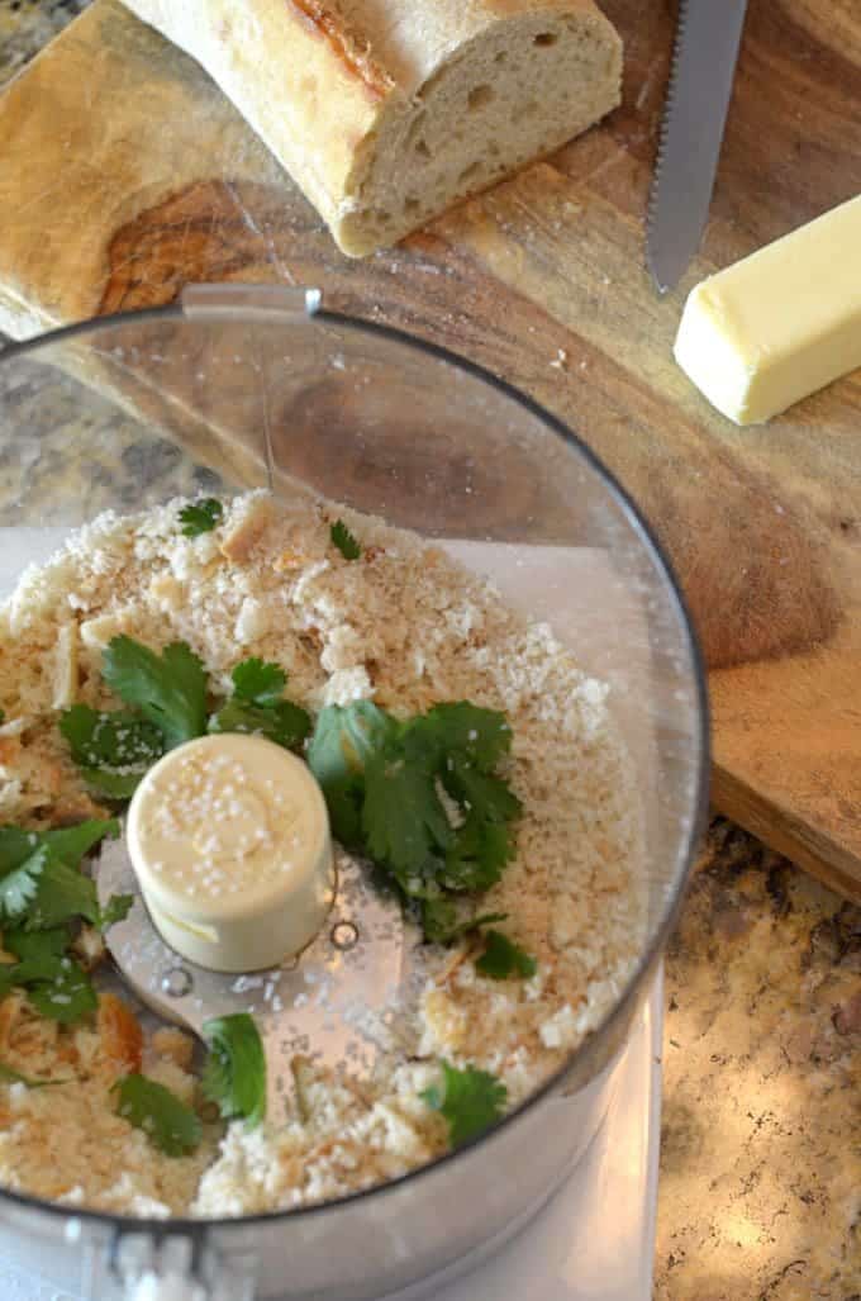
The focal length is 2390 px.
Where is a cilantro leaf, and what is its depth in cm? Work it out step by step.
Pixel: (347, 761)
Edges: (339, 840), (356, 701)
Apparent span = √((356 - 339)² + (840 - 701)²) = 140 px
Real span ≈ 3.6 cm
Depth = focal length · real span / apparent span = 2390 · 3.6 / 140 = 61.5 cm
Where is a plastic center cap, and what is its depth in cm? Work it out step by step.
Pixel: (232, 851)
Edges: (205, 736), (257, 968)
Apparent span = √((257 - 205)² + (968 - 736)²) = 238 px
Real span ≈ 5.7 cm
Depth = focal length · real span / apparent span = 2390 · 5.7 / 238 = 57.2 cm
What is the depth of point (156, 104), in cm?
79.5
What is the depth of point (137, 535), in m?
0.66
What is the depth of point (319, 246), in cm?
76.8
